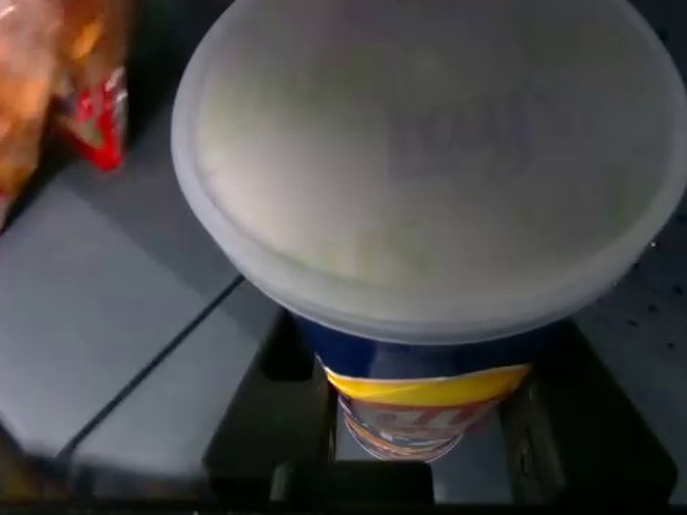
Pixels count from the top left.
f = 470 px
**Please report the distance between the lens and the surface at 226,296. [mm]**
339 millimetres

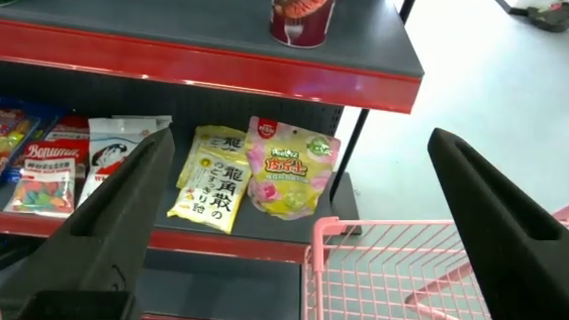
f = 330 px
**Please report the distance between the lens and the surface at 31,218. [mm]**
632 millimetres

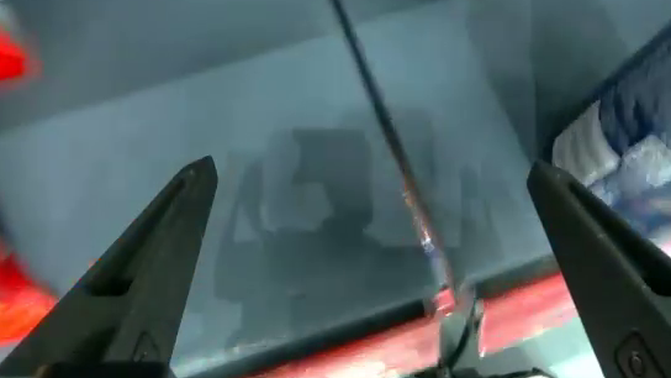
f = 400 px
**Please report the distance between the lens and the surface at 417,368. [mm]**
181 millimetres

